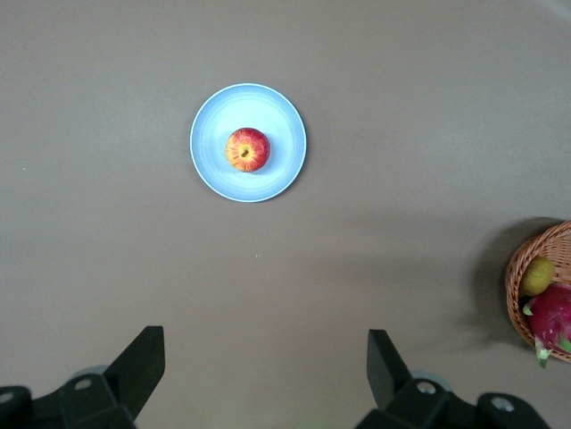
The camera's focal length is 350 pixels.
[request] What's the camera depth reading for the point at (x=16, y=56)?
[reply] about 60.0 centimetres
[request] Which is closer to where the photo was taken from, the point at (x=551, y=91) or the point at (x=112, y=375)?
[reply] the point at (x=112, y=375)
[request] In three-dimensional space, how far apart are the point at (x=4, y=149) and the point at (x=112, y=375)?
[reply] about 70.8 centimetres
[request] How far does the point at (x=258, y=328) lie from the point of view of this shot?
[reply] about 66.5 centimetres
